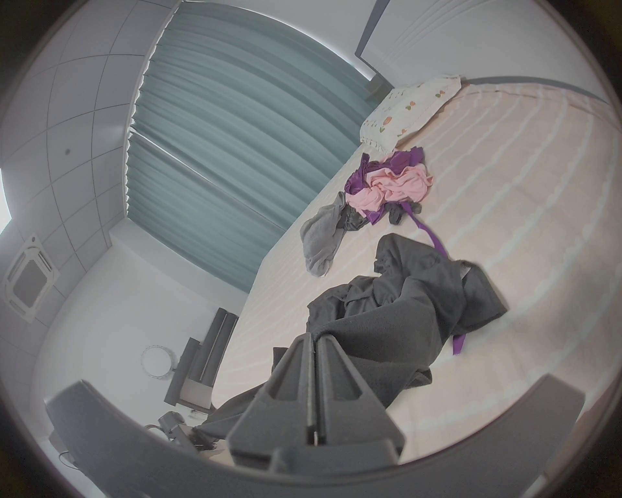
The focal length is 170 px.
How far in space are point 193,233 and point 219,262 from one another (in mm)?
615

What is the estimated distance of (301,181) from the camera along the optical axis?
161.8cm

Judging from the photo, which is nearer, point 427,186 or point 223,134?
point 427,186

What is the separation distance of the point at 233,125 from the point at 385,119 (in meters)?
1.414

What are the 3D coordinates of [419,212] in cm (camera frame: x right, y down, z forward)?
(24.0, -8.1, 32.6)

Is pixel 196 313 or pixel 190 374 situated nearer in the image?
pixel 190 374

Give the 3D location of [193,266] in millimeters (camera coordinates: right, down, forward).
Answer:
(-2002, 301, 2525)

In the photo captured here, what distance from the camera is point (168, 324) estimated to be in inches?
79.51

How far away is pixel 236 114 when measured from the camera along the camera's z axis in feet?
3.972

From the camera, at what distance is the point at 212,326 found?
7.396 ft

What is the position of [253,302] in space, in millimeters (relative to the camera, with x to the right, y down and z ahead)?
(-419, 386, 1170)

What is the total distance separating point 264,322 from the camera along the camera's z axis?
0.760 m

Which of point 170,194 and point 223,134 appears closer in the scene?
point 223,134

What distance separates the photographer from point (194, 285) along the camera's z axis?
2.386 metres

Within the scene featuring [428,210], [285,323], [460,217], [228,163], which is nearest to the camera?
[460,217]

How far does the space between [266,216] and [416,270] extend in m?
1.832

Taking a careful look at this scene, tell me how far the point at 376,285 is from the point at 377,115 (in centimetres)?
95.8

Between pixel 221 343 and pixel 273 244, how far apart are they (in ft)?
5.657

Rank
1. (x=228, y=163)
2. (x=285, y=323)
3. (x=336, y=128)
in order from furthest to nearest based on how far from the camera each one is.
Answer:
(x=228, y=163) > (x=336, y=128) > (x=285, y=323)

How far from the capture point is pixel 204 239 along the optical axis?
2.198 meters

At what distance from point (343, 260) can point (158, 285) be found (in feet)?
10.598

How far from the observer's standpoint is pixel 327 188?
1185 millimetres

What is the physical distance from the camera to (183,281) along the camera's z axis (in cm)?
228.6
